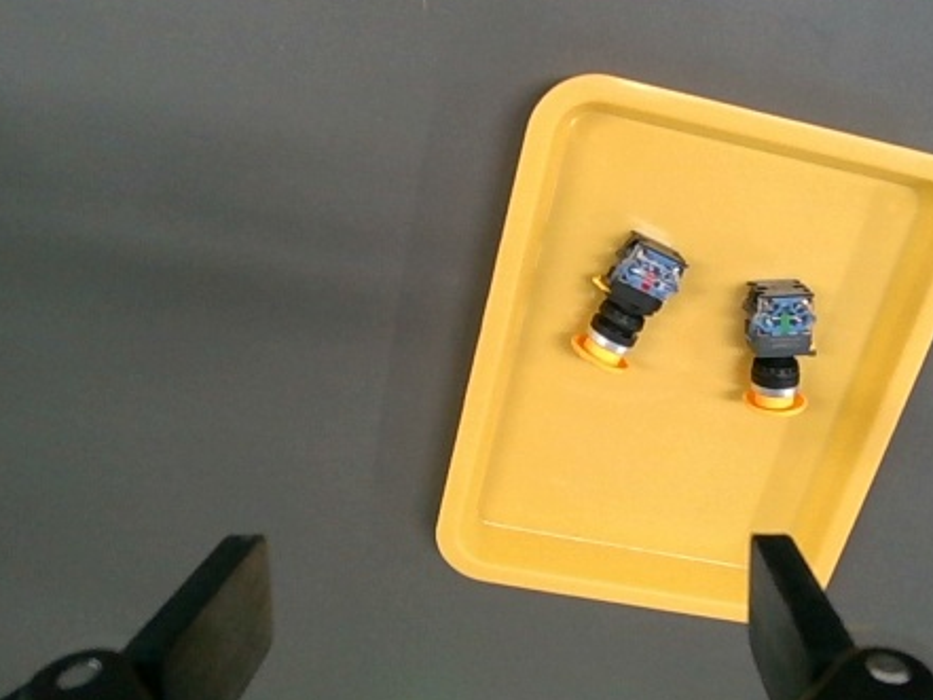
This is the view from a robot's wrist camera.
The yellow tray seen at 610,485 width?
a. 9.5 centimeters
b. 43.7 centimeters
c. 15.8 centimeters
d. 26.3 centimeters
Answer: d
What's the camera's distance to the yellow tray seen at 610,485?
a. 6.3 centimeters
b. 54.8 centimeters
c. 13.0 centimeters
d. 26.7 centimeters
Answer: b
